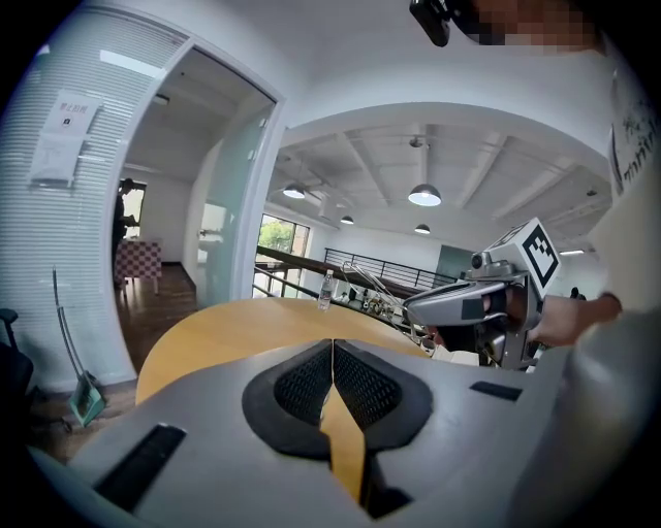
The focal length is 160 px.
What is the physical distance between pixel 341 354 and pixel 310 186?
5.444m

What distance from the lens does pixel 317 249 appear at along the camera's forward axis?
664.6 centimetres

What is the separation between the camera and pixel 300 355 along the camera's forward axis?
0.081 meters

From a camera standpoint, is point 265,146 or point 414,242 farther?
point 414,242

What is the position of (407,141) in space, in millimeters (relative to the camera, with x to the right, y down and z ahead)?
(1571, -2541, 2544)

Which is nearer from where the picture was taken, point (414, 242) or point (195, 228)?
point (195, 228)

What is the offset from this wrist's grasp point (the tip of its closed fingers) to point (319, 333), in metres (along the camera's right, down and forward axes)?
(-0.056, 0.234, 0.500)

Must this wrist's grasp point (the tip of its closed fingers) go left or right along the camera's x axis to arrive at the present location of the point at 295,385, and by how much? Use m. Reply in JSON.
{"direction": "left", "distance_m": 0.026}

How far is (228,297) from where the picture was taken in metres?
1.172

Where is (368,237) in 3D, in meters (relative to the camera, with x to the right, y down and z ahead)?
(1.577, -1.142, 6.523)

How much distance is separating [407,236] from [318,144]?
4.654 metres

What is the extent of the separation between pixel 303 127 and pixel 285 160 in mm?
3126

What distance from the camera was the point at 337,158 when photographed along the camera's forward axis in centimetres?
357.1

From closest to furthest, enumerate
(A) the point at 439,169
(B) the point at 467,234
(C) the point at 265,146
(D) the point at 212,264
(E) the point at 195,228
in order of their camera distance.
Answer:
(C) the point at 265,146
(D) the point at 212,264
(E) the point at 195,228
(A) the point at 439,169
(B) the point at 467,234

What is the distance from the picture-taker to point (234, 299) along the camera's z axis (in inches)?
46.07

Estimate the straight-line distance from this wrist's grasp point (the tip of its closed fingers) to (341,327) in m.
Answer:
0.636

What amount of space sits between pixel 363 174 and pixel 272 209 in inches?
115.77

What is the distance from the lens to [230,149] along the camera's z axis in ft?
4.136

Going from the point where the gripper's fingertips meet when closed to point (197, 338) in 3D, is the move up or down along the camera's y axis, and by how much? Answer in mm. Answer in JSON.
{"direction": "down", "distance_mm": 188}

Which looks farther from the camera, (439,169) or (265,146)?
(439,169)

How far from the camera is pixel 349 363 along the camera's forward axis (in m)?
0.084

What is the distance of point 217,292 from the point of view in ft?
4.195

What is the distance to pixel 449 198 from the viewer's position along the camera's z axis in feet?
14.424

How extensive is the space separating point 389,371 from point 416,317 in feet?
0.331

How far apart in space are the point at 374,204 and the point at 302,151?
3.510m

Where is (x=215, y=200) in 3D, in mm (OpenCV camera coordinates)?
(-1203, -663, 1335)

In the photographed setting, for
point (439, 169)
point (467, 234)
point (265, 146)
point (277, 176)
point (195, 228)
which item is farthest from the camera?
point (467, 234)
